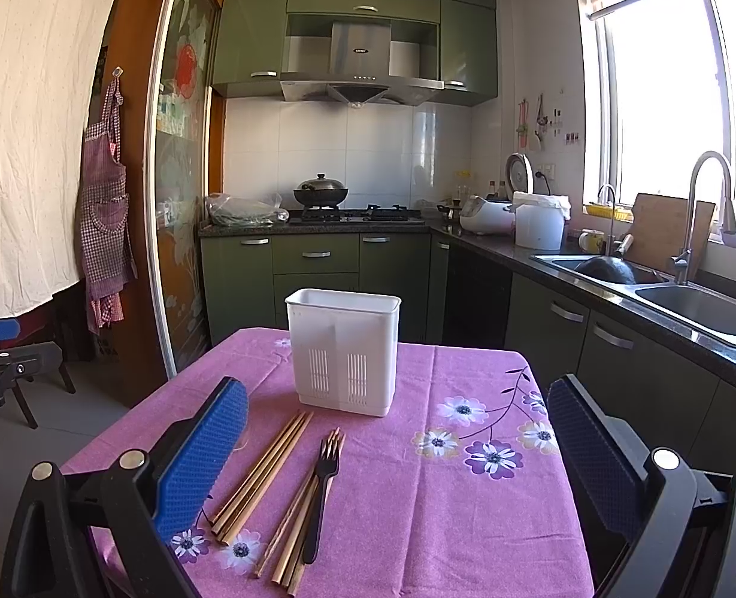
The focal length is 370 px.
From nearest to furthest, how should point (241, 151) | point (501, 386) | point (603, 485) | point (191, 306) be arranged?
point (603, 485)
point (501, 386)
point (191, 306)
point (241, 151)

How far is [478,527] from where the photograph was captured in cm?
29.8

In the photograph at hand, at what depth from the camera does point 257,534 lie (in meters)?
0.29

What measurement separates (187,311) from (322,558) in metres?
1.67

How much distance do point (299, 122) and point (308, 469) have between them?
2.29 m

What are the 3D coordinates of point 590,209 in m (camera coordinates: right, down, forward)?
(0.984, -0.390, 1.393)

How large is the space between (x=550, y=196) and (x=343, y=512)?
4.334ft

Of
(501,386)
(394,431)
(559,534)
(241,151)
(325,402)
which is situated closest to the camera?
(559,534)

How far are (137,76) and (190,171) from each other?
0.65 meters

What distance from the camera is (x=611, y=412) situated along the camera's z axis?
68.6 cm

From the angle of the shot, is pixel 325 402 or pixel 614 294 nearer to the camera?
pixel 325 402

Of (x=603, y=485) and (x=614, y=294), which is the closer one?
(x=603, y=485)

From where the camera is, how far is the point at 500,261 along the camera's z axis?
1.22m

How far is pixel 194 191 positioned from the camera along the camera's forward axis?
178.4cm

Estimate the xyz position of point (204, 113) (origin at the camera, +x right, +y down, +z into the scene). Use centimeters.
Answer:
(-95.3, -103.8, 176.7)

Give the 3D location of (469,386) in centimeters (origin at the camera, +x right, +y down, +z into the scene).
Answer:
(15.9, 14.0, 55.8)

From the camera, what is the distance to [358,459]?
40.5cm

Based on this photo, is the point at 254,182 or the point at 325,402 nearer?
the point at 325,402

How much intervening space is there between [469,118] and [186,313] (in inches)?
87.68

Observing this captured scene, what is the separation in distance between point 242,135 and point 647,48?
2.36m

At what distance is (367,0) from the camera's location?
5.417 ft

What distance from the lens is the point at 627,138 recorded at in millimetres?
1244

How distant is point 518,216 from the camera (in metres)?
1.35
